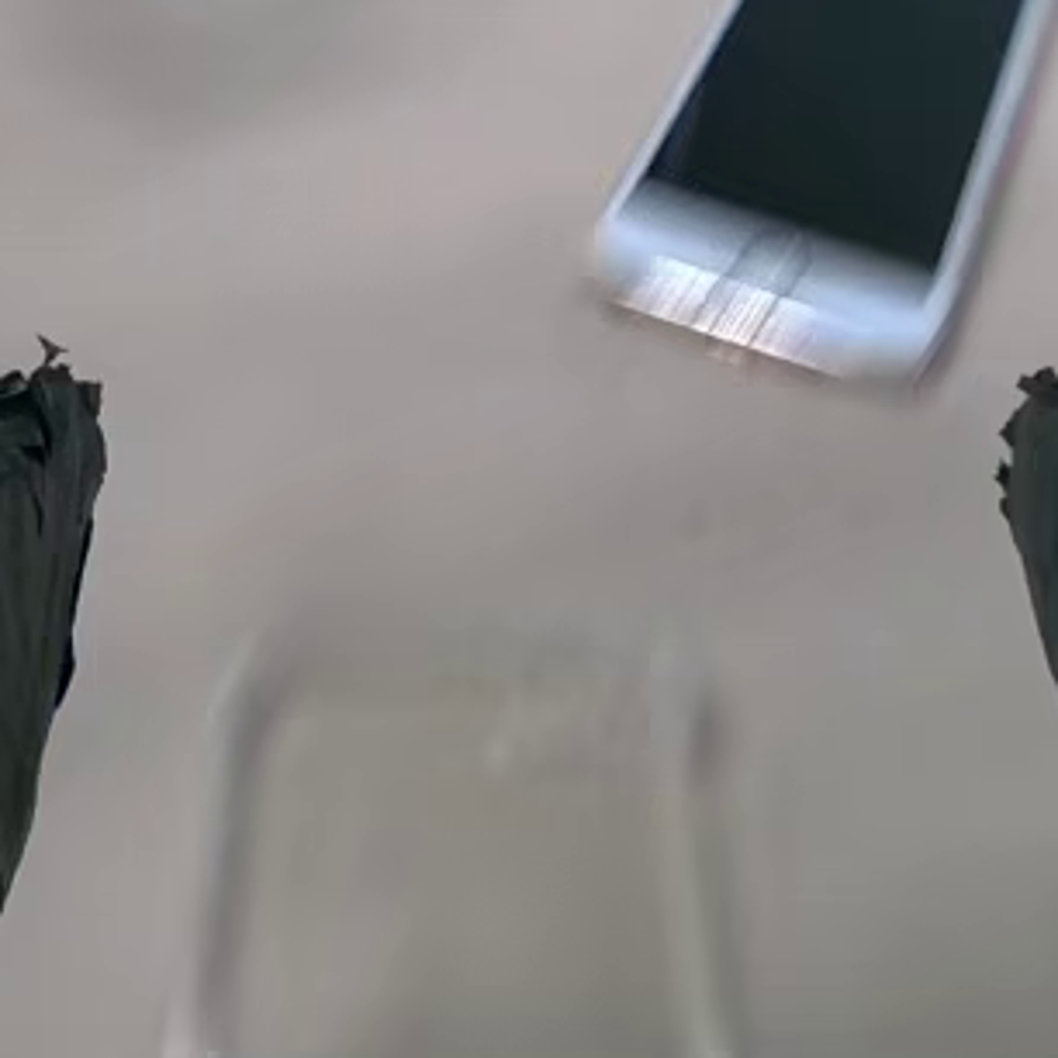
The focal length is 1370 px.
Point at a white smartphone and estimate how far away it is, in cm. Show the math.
Pixel: (793, 219)
Edges: (693, 69), (1001, 175)
Size in pixels = √((1001 - 693)² + (175 - 69)²) = 326 px
Actual size ≈ 5.3 cm
Distance from the camera = focal length · actual size / size in pixels = 1370 · 5.3 / 326 = 22.3 cm
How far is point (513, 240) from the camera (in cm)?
21.9
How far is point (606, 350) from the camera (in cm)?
20.4
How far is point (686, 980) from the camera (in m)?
0.15
